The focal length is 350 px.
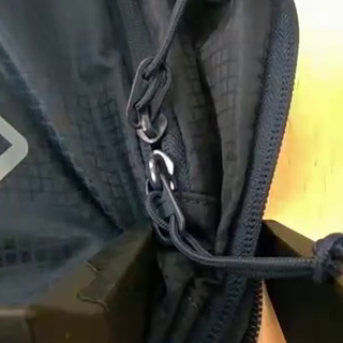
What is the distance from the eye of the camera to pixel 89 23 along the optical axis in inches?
5.91

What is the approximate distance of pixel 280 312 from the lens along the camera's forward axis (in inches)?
3.48

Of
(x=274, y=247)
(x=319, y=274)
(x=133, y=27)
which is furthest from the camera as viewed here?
(x=133, y=27)

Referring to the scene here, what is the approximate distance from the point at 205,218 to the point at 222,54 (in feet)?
0.181

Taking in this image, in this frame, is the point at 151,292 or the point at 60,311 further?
the point at 151,292

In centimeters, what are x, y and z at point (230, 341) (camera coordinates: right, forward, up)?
(1.6, 9.5, -4.7)

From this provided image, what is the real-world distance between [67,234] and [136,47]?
74 millimetres

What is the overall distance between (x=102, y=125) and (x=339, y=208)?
8.9 centimetres

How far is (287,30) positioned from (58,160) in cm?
9.4

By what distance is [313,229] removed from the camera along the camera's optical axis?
0.109 metres

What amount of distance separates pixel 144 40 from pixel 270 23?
0.154ft

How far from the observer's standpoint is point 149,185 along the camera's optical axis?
10.8cm

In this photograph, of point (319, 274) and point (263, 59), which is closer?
point (319, 274)

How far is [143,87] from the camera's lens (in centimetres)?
11.6

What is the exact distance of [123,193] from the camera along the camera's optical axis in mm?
123

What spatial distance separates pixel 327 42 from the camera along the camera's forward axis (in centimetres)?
14.3

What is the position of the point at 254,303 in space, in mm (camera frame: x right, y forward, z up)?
(23, 96, -37)

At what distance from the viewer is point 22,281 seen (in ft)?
0.397

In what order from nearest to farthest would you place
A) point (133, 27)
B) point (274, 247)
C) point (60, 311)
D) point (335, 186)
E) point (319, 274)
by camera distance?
1. point (60, 311)
2. point (319, 274)
3. point (274, 247)
4. point (335, 186)
5. point (133, 27)

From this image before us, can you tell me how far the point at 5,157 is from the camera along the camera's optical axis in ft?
0.457

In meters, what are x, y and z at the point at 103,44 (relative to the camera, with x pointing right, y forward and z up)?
(-0.028, 0.145, 0.053)

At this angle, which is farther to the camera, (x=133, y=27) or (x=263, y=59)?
(x=133, y=27)

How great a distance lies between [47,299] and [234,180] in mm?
60
